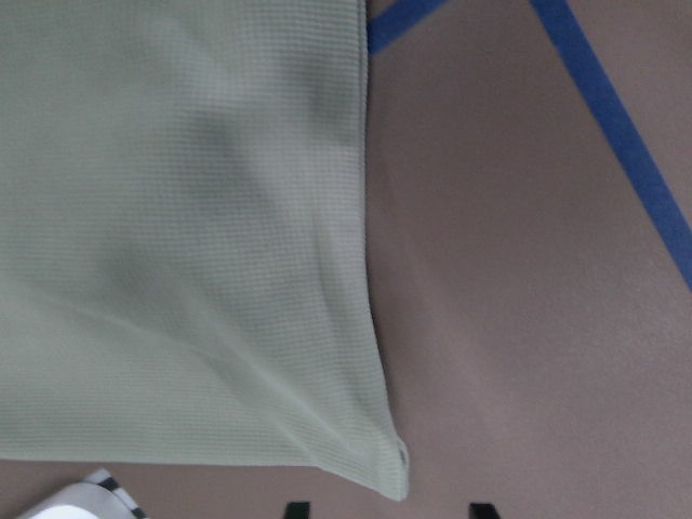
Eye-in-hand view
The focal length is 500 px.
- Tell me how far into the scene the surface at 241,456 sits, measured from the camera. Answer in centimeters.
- 21.8 cm
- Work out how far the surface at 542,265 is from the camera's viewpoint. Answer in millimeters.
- 189 mm
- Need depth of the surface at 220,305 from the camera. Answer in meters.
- 0.190 m
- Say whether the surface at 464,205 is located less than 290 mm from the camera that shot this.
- yes
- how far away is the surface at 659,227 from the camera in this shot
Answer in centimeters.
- 18.1 cm
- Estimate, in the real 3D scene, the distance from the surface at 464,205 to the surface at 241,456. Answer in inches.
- 5.6 in
